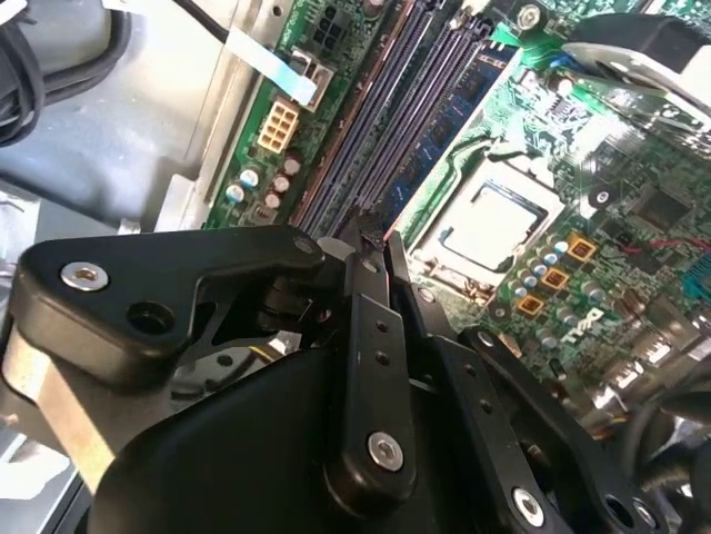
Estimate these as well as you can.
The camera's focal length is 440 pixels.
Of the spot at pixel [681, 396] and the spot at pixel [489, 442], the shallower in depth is the spot at pixel [489, 442].
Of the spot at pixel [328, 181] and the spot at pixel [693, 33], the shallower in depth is the spot at pixel [693, 33].
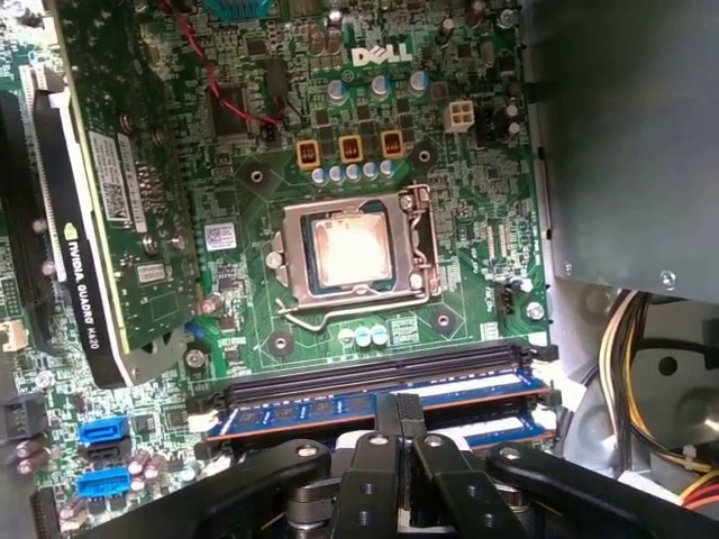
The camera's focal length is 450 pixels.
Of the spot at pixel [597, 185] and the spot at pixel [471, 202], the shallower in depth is the spot at pixel [597, 185].
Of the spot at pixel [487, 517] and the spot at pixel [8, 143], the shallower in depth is the spot at pixel [487, 517].
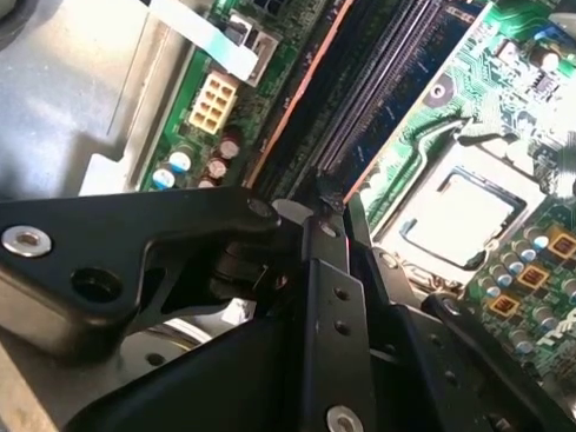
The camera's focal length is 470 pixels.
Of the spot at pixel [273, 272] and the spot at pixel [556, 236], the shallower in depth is the spot at pixel [273, 272].
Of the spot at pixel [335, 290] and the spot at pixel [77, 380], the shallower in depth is the spot at pixel [77, 380].
